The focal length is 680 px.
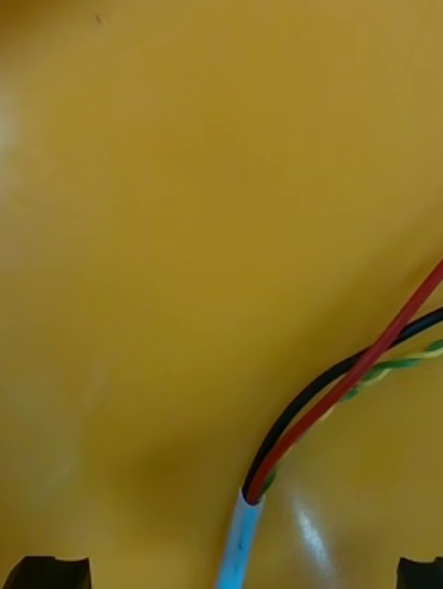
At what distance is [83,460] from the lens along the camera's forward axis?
4.63 inches

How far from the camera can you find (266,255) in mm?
103

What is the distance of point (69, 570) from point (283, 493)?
0.037 m

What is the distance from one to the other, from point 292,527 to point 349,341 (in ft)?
0.121

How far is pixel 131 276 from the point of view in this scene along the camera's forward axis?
0.104 m

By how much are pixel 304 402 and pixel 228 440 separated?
0.56 inches

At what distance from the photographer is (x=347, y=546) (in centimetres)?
12.3

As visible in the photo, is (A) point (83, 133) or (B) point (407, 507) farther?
(B) point (407, 507)

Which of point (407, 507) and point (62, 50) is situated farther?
point (407, 507)

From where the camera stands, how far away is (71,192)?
100 mm

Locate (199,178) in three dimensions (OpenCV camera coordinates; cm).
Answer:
(-0.3, -1.7, 9.8)

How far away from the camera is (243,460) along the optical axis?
0.117 meters

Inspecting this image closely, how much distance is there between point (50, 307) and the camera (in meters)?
0.107

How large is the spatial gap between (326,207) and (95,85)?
3.7 centimetres

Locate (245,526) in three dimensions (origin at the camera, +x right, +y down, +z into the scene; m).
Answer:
(0.004, 0.040, 0.120)

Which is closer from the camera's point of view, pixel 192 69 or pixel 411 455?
pixel 192 69

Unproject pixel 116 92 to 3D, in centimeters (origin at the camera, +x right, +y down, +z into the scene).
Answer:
(-1.5, -2.8, 9.4)

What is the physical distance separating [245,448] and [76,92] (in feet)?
0.207

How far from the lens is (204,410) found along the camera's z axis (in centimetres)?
11.3

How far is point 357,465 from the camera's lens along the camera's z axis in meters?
0.116

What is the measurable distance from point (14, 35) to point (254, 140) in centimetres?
3.6
